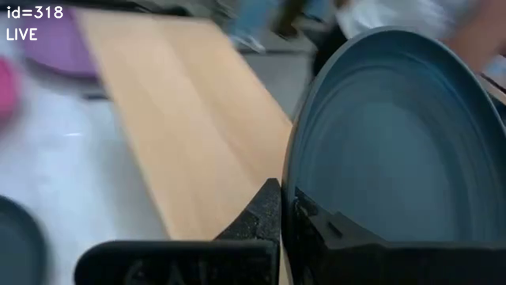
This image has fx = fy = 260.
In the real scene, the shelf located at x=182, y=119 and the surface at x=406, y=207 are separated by 212 millimetres, point to point.
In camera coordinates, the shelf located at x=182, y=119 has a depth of 268 millimetres.
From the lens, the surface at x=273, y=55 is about 2481 millimetres away.
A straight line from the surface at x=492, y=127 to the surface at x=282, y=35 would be 2989 millimetres long.
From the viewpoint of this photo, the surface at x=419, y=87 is 161 millimetres away.
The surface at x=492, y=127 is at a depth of 167 millimetres.
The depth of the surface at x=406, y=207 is 142 millimetres.
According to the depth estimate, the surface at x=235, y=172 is 254 millimetres from the camera.
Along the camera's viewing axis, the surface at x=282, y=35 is 2896 millimetres out.
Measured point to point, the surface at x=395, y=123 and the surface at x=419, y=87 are 33 millimetres apart.
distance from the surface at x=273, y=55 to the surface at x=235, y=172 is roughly 2407 millimetres
